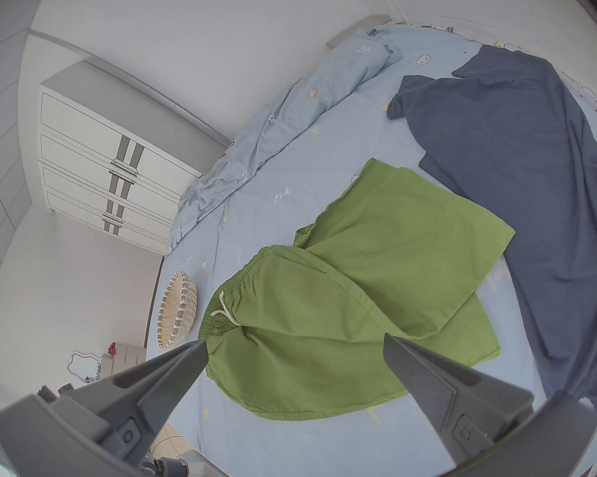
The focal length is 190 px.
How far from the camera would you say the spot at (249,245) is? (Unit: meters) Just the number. 0.494
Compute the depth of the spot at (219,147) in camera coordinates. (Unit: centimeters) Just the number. 154.9
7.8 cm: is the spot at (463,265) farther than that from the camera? yep
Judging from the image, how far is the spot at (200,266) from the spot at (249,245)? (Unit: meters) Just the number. 0.316
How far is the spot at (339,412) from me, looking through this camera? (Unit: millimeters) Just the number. 189
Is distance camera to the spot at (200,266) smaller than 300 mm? nope
